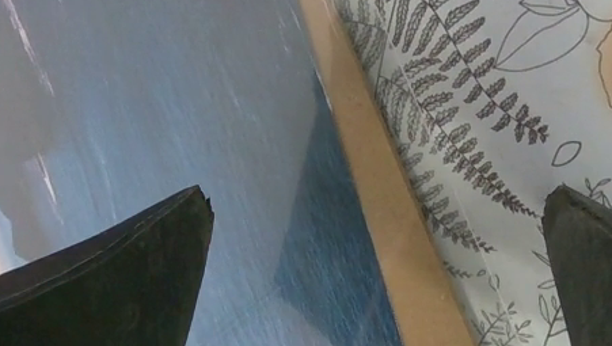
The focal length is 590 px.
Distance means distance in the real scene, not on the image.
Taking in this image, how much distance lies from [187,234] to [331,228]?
0.212ft

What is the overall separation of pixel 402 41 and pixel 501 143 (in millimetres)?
38

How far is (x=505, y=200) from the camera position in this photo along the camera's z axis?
0.507 ft

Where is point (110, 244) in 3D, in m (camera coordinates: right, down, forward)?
(-0.033, 0.012, 0.108)

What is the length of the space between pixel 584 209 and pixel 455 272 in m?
0.063

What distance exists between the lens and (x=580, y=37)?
0.127m

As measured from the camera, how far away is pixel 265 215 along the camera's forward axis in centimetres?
20.9

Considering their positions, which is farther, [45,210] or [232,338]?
[45,210]

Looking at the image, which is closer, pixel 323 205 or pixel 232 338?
pixel 323 205

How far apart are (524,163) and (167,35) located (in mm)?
127

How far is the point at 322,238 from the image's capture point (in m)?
0.195

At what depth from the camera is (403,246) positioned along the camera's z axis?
17.7 centimetres

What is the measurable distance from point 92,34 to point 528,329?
18.5 centimetres

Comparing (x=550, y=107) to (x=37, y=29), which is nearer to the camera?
(x=550, y=107)

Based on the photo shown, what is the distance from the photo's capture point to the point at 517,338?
16.9cm

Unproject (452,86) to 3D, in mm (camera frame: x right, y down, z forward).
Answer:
(39, -23, 151)

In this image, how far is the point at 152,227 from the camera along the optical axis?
118 mm

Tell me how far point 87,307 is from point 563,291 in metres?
0.098

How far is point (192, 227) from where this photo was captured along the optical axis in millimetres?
140

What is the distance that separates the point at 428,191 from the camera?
0.556ft

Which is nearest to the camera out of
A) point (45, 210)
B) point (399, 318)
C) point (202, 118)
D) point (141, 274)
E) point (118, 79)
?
point (141, 274)

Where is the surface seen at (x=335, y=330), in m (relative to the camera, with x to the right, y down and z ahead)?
(0.011, 0.054, 0.209)

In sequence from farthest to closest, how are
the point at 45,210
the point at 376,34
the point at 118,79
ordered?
the point at 45,210 > the point at 118,79 > the point at 376,34
